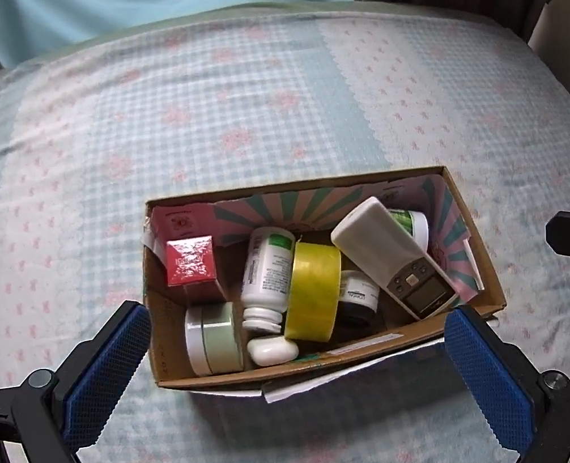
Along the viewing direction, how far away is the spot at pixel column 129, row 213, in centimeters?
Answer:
Looks like 41.8 centimeters.
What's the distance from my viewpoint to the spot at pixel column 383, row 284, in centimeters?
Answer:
It's roughly 33.8 centimeters from the lens.
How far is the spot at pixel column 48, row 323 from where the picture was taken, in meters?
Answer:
It's roughly 0.346 meters from the lens.
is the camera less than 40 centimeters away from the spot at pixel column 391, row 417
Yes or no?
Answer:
Yes
